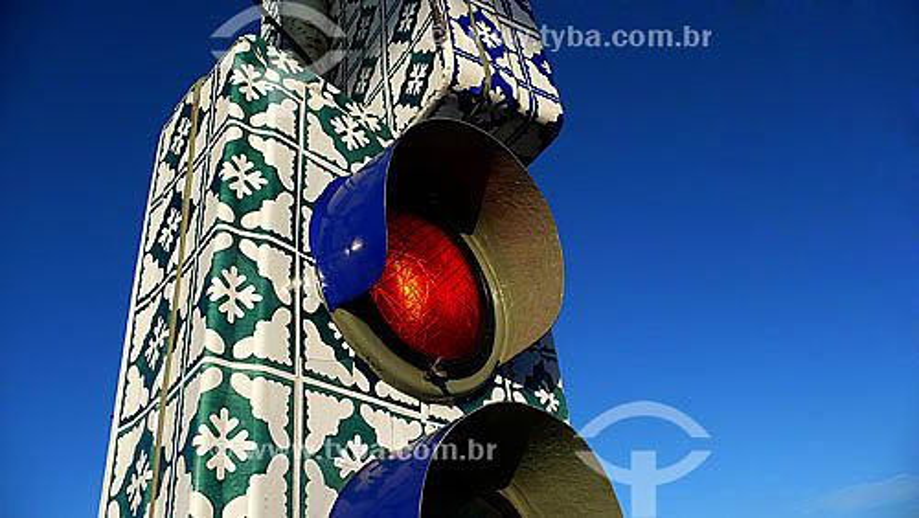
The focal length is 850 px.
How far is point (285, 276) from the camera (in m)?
0.93
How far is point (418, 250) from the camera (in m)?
1.01
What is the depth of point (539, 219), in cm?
105.4
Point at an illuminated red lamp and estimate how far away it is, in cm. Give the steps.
Pixel: (429, 291)
Edges: (397, 212), (456, 359)
Size in the image = sqrt((456 - 397)**2 + (359 - 212)**2) = 158 px
Actual size ~ 18.5 cm
Depth = focal length * actual size / size in the image = 850 * 18.5 / 158 = 99.5 cm
